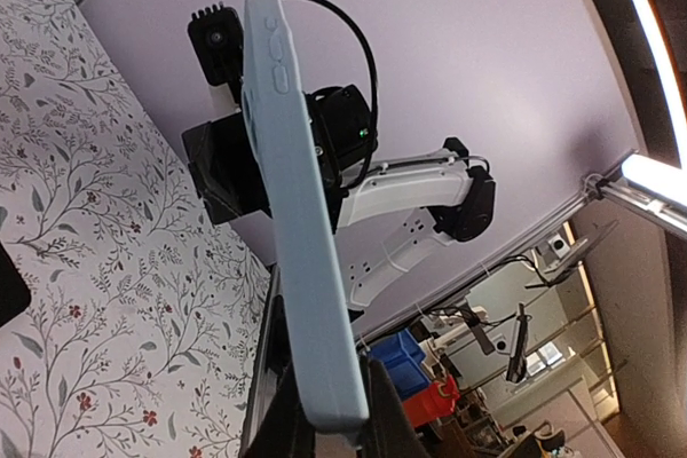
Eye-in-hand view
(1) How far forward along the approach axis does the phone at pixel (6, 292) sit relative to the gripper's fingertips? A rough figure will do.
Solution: 10 centimeters
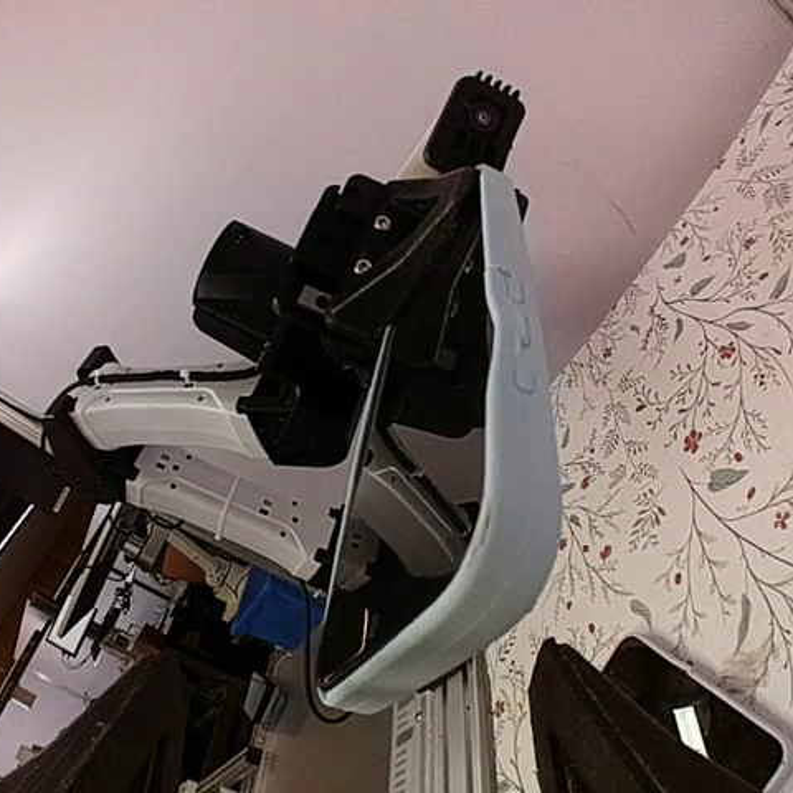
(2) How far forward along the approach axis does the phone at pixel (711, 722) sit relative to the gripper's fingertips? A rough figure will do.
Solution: 6 centimeters
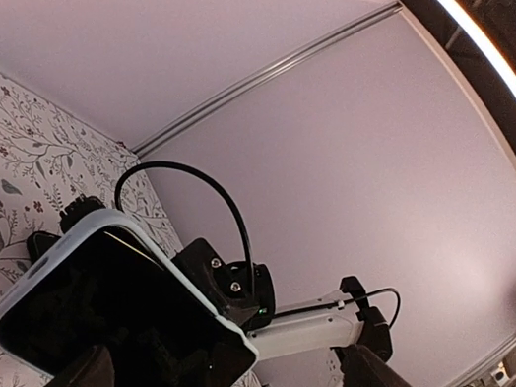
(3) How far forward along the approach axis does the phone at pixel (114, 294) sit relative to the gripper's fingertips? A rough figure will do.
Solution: 3 centimeters
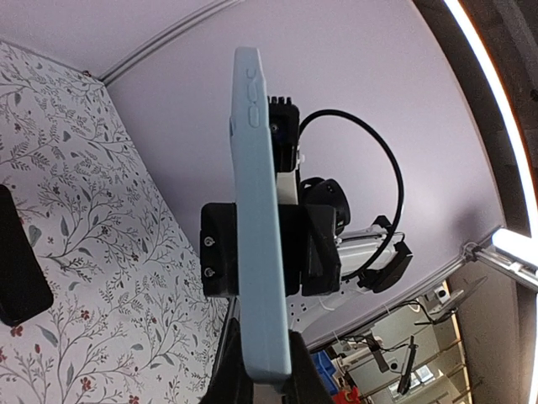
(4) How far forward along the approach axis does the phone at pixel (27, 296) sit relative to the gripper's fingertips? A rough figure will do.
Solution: 8 centimeters
